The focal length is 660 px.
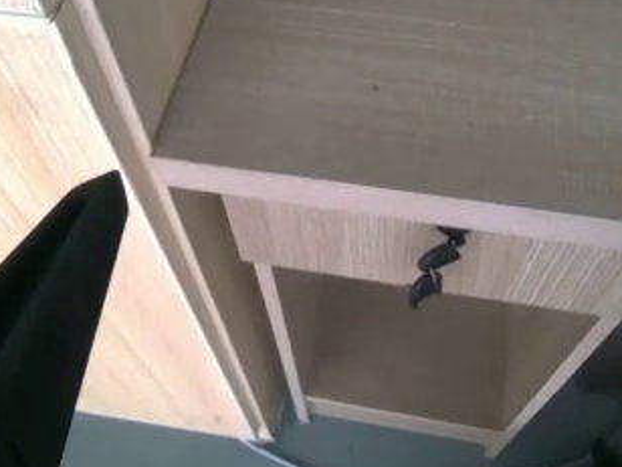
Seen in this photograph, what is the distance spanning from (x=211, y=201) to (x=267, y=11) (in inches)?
5.07

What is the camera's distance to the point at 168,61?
1.183 feet

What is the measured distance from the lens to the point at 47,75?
0.288m

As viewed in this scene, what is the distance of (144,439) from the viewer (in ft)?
3.058

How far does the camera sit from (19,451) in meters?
0.088

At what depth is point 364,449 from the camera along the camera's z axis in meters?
0.912

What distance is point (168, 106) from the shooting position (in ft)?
1.211

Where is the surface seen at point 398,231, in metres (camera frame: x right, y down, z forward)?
(0.052, -0.001, 0.393)

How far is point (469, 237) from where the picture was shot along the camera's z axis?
383mm

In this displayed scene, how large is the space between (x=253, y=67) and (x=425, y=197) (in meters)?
0.128

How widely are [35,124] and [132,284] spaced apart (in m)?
0.180

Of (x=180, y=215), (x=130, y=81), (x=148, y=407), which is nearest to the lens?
(x=130, y=81)

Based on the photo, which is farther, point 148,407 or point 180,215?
point 148,407

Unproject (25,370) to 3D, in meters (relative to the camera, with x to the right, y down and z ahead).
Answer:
(-0.038, 0.018, 0.089)

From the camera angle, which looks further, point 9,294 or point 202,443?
point 202,443

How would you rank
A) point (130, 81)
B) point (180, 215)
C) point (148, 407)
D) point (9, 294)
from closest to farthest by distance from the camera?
point (9, 294), point (130, 81), point (180, 215), point (148, 407)

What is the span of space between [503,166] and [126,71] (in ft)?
0.634

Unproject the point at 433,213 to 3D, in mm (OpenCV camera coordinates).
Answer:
(63, -10, 343)

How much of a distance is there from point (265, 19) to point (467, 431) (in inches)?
24.57

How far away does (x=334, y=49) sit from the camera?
38.6 centimetres

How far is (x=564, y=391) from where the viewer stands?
36.89 inches

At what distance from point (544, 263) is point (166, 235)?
0.232 meters

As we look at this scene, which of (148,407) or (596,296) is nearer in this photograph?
(596,296)
